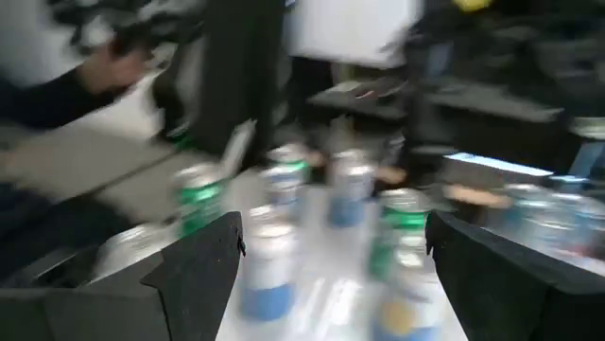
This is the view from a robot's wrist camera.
Estimate the blue-and-white can located at (352,169)'s real width, not how big it looks in the image. Answer in cm. No need to be exact.
=> Looks like 6 centimetres.
Not the pixel distance, the real one: how far is the green can located at (404,203) from the blue-and-white can located at (352,169) in cm? No need to be exact.
=> About 12 centimetres, straight-line.
How long is the blue-and-white can located at (352,169), as best you can tell in cm? No need to be exact.
=> around 13 centimetres
